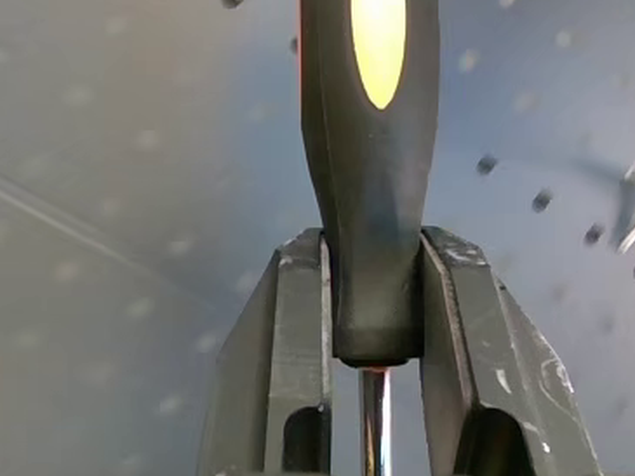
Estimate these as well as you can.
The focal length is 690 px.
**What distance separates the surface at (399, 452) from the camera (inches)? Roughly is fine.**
It's about 10 inches away.

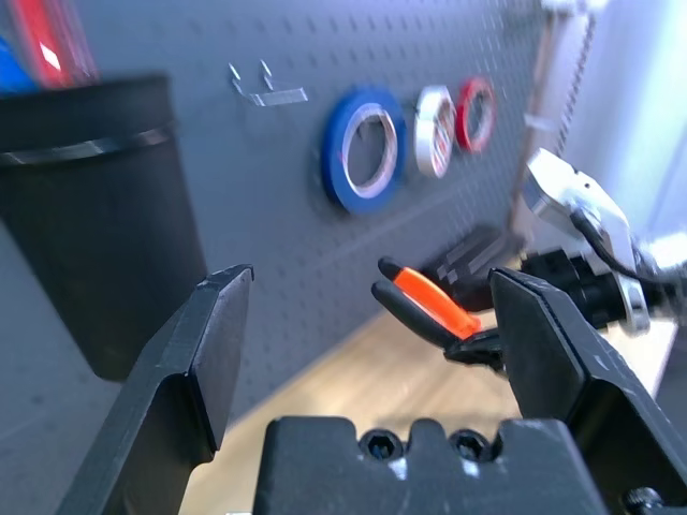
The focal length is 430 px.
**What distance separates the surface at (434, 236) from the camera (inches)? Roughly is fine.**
It's about 22 inches away.

